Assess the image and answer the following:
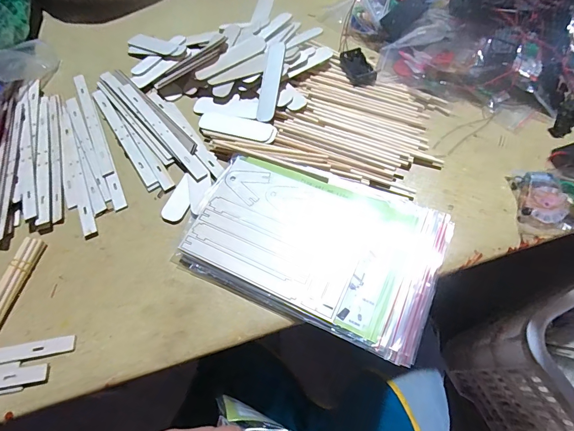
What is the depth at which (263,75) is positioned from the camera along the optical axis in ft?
1.475

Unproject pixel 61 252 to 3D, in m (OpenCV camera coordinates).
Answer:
(-0.259, 0.042, 0.394)

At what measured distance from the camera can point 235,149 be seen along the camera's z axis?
0.429m

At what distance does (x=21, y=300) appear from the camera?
0.371 m

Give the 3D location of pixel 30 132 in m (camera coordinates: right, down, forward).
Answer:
(-0.339, -0.110, 0.454)

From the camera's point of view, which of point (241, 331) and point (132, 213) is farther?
point (132, 213)

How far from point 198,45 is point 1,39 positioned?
259 millimetres

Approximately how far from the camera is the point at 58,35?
0.544m

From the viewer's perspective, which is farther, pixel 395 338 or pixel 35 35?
pixel 35 35

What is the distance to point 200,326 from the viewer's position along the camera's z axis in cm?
35.2

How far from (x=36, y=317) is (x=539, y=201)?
21.75 inches

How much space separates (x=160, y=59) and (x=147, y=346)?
405 mm

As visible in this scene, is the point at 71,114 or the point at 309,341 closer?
the point at 71,114

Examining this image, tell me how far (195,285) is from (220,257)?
0.042 m

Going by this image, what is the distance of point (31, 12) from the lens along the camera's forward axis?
55.0cm

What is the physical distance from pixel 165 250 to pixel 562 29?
559 millimetres

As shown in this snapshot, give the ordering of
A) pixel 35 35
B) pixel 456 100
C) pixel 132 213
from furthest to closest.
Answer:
pixel 35 35, pixel 456 100, pixel 132 213

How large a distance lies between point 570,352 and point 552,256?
250 mm

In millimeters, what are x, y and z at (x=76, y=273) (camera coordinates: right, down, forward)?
(-234, 65, 383)

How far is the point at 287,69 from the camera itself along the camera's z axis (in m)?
0.458

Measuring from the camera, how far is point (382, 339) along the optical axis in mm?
319

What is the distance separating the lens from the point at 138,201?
42.0 cm

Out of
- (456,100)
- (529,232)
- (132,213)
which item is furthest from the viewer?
(456,100)
